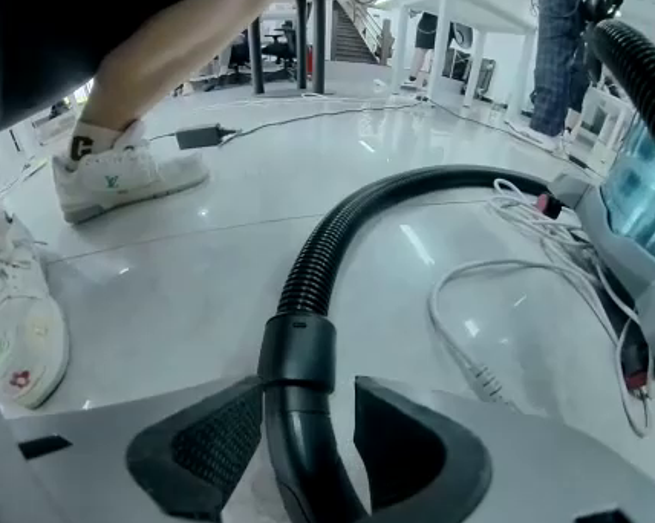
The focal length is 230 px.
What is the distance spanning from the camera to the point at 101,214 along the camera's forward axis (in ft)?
0.955

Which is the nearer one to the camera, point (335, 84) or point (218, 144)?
point (218, 144)

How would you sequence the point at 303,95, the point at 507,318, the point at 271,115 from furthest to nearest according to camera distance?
the point at 303,95, the point at 271,115, the point at 507,318

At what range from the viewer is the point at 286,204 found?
0.312 m

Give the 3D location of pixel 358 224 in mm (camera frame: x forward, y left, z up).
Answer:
(249, -34, 41)

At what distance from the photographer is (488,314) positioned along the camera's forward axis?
0.652ft

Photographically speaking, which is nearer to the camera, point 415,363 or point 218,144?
point 415,363

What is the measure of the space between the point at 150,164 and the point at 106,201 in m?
0.102

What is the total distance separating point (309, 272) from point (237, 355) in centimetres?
8.4

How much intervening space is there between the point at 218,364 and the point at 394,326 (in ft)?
0.466

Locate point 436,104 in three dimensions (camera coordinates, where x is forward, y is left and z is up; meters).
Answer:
(1.259, -0.714, 0.994)

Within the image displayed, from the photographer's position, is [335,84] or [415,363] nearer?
[415,363]

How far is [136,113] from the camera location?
0.799 feet

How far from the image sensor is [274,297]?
0.201m

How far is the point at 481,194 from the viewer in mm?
380

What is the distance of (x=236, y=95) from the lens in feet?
4.539

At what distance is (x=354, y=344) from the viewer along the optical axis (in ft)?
0.567

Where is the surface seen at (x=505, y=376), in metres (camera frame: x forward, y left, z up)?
(0.154, -0.146, -0.092)

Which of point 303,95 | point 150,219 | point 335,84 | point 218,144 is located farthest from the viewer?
point 335,84

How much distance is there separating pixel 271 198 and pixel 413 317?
0.247 meters

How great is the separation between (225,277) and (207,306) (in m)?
0.036

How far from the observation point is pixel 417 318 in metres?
0.192

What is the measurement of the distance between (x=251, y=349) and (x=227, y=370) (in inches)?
0.96
